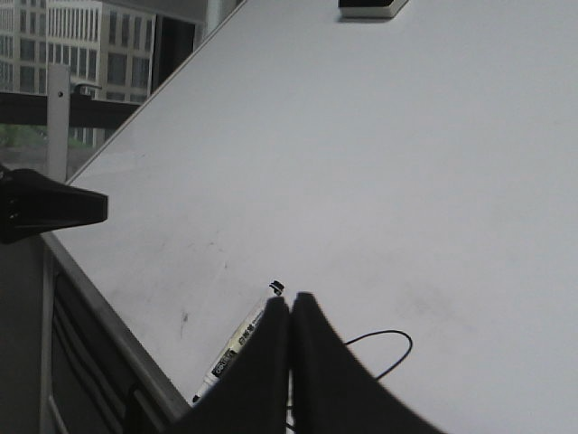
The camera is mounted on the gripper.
- How far into the scene is pixel (125, 302), counting from the camera, in cm? Round it.
- Roughly 59 centimeters.
- I'm trying to figure out if pixel (295, 252) or pixel (24, 191) is closer to the camera. Which?
- pixel (24, 191)
- Is pixel (326, 90) farther from the camera than pixel (245, 357), or is it the other way around?
- Pixel (326, 90) is deeper.
- Can you tell if pixel (212, 108) is more than 30 centimeters away from the camera?
- yes
- Find the depth of pixel (242, 287). Give it in cm. Round it.
- About 50 centimeters.
- Estimate the real-world distance between pixel (212, 108) and pixel (326, 90). Give it in cm. Round it.
- Approximately 23 centimeters.
